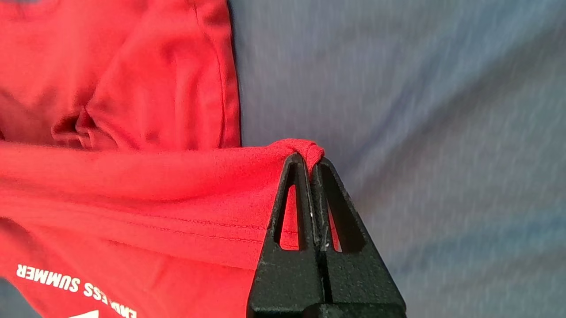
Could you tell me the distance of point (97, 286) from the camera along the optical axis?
0.202 meters

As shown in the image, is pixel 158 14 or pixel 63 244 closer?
pixel 158 14

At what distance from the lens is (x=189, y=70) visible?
0.154 metres

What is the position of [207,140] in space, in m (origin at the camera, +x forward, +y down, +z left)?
(0.159, -0.011, 0.043)

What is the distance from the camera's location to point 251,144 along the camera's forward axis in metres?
0.158

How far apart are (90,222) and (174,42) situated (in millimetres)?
132

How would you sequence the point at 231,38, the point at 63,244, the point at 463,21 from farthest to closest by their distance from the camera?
1. the point at 63,244
2. the point at 231,38
3. the point at 463,21

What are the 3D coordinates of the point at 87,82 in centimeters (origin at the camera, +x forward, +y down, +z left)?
(18.8, -5.2, 13.1)

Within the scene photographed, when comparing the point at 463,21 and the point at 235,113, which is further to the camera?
the point at 235,113

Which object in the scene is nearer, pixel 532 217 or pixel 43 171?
pixel 532 217

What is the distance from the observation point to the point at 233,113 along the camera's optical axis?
6.07 inches

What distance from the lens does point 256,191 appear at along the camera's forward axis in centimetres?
14.4

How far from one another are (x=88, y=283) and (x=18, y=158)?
10.6 centimetres

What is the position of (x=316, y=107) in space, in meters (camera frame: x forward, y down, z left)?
(0.143, -0.027, -0.016)

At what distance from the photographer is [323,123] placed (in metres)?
0.144

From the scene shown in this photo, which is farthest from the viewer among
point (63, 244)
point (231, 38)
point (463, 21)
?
point (63, 244)

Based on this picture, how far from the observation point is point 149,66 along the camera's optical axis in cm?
16.1

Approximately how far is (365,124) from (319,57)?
0.039 m

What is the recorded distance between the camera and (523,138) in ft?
0.358

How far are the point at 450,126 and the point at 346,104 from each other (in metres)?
0.046

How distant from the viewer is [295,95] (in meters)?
0.147

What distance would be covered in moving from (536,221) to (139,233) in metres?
0.197
